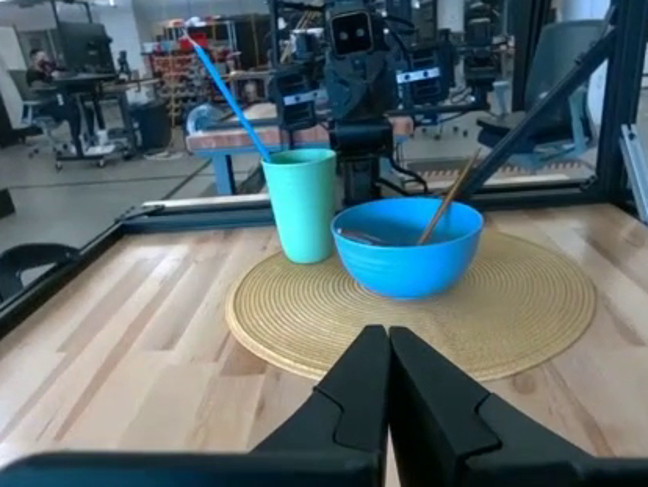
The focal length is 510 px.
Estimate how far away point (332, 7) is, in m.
0.56
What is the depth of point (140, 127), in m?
4.86
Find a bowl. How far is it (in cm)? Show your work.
Pixel: (404, 270)
Edges: (337, 248), (476, 248)
Size in pixels = 476 - 337 = 139 px
Actual size ≈ 13.4 cm
Distance = focal length * actual size / size in pixels = 510 * 13.4 / 139 = 49.2 cm
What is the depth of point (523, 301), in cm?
48.5
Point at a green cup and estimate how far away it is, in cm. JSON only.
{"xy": [301, 168], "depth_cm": 55.4}
